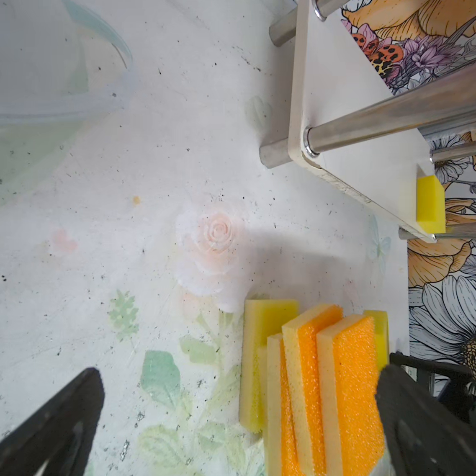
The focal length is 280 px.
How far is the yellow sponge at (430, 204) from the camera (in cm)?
49.6
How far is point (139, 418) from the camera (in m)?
0.21
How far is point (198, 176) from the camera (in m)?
0.27
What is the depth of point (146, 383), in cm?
22.0
